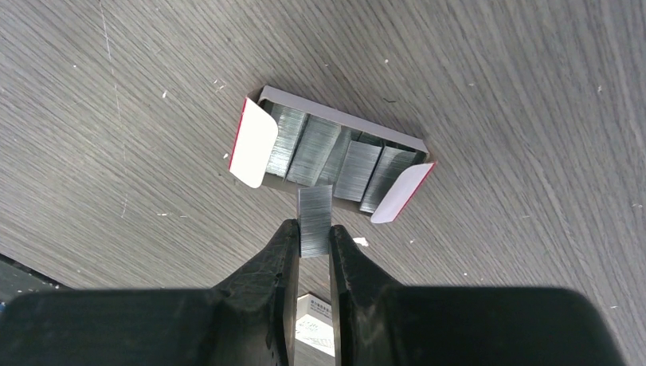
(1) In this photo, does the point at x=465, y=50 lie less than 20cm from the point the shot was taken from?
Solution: yes
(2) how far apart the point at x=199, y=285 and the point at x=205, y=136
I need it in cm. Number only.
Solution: 11.9
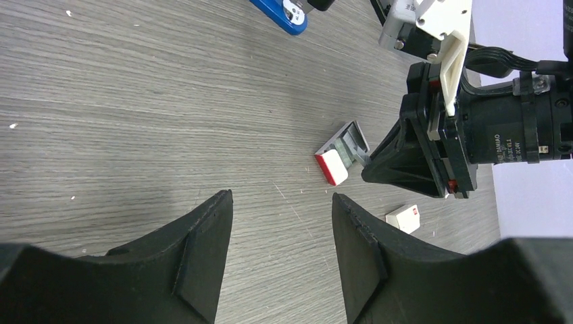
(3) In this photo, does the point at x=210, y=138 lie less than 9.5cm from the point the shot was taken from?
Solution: no
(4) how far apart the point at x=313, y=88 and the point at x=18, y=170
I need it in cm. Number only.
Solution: 23.9
